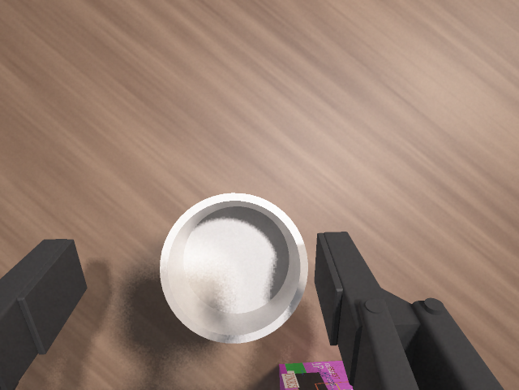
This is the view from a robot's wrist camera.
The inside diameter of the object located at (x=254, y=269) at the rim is 5.6 centimeters.
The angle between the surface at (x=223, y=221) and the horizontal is 0°.
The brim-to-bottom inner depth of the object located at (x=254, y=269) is 3.8 centimeters.
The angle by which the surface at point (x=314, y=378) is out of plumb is 0°.
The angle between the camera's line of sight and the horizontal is 84°.
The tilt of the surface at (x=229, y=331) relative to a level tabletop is 89°.
